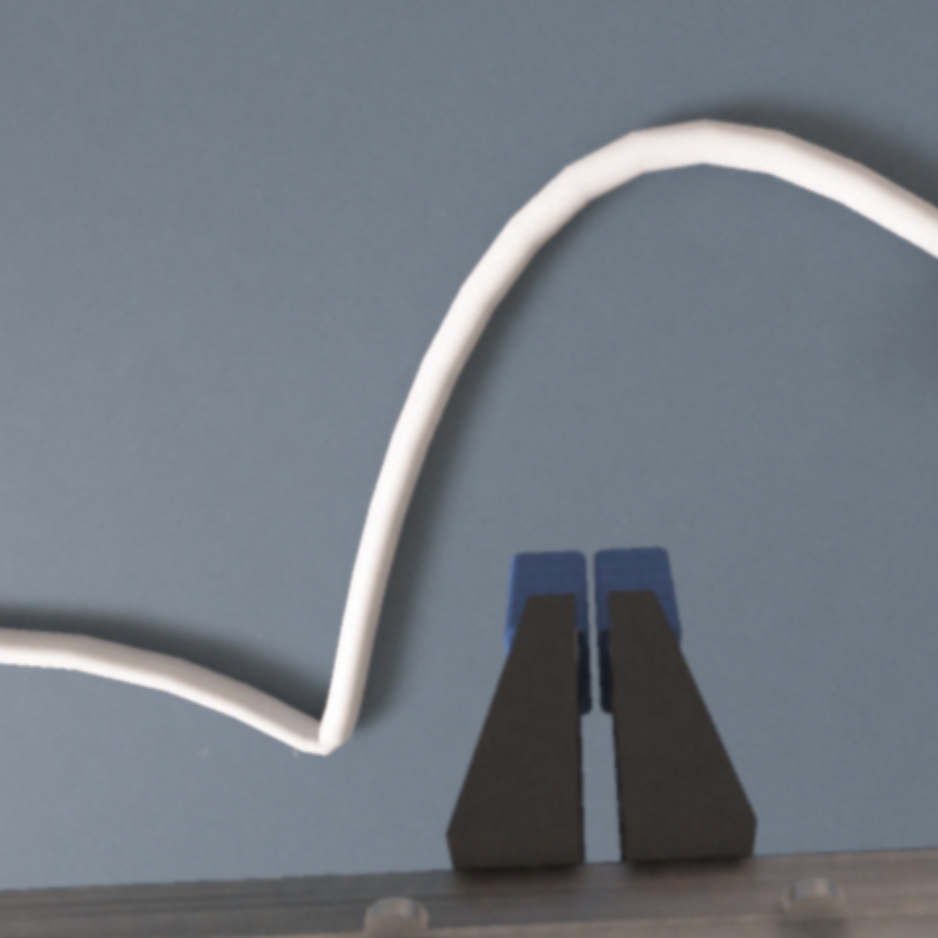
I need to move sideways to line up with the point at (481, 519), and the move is 2.0 cm left.
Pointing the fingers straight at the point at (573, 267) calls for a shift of 0.2 cm left and 3.1 cm up.
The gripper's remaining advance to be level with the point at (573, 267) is 5.2 cm.
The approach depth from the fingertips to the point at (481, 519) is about 4.2 cm.
